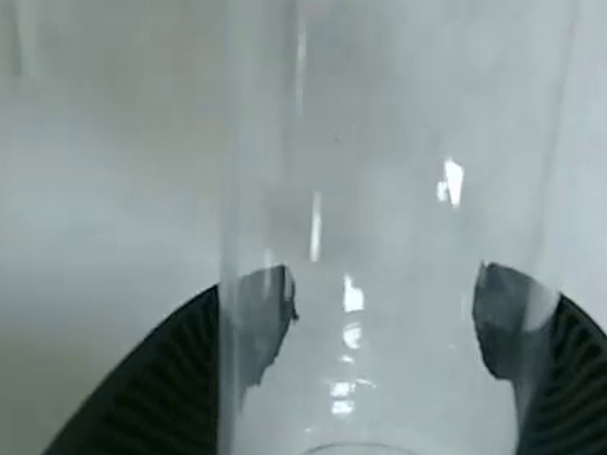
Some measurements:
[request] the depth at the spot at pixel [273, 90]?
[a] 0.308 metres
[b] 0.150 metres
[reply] [b] 0.150 metres
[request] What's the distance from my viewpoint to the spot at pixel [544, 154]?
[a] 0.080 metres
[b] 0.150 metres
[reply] [b] 0.150 metres
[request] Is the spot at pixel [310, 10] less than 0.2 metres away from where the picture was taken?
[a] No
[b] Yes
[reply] [b] Yes
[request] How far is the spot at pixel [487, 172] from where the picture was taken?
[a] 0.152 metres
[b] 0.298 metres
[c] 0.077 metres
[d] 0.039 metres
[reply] [a] 0.152 metres
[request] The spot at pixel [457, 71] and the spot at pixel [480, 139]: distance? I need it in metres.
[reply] 0.015 metres
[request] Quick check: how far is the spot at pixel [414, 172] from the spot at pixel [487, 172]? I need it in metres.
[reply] 0.016 metres
